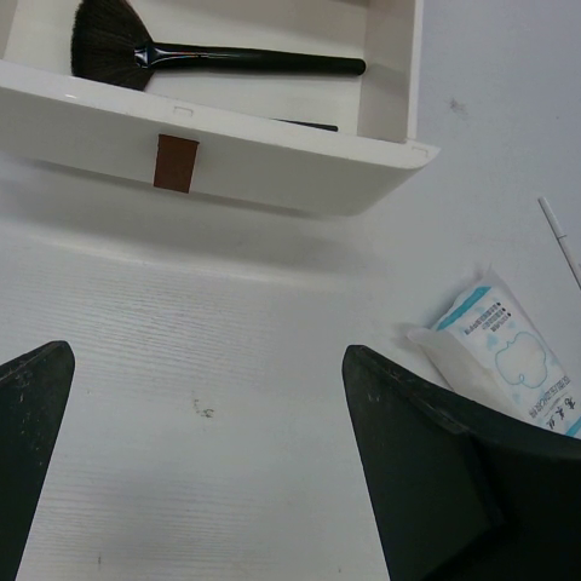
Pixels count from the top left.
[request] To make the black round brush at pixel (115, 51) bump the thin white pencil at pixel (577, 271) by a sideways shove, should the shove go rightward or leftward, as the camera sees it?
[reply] Rightward
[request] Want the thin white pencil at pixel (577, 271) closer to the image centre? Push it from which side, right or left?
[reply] Right
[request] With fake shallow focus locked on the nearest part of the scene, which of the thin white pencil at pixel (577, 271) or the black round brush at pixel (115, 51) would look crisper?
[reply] The black round brush
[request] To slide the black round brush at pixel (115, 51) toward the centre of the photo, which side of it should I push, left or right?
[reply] Left
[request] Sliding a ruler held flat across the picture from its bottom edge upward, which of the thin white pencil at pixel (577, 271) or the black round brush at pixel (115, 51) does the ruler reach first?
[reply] The thin white pencil
